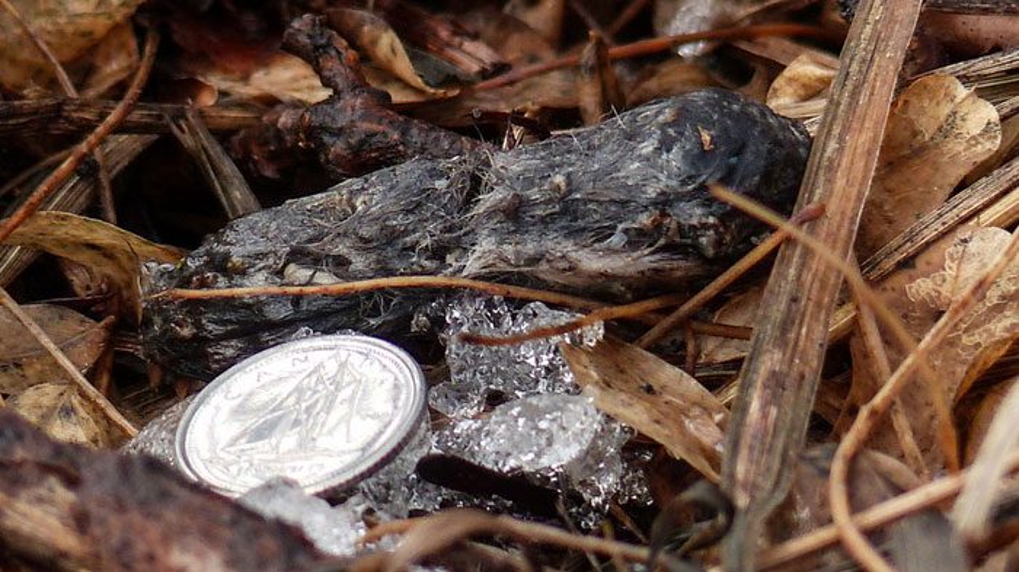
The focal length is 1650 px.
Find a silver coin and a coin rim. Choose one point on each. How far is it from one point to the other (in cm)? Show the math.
Silver coin: at (304, 416), depth ≈ 11.8 cm
Coin rim: at (336, 473), depth ≈ 11.2 cm
Gap across the image ≈ 0.4 cm
Depth gap = 11.8 - 11.2 = 0.6 cm
Straight-line distance = √(gap across the image² + depth gap²) = √(0.4² + 0.6²) = 0.7 cm
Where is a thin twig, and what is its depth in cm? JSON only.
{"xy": [387, 284], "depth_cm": 12.4}
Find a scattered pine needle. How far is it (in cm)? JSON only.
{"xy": [658, 47], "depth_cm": 15.1}
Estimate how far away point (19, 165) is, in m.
0.151
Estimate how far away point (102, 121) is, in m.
0.145
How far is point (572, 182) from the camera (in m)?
0.122
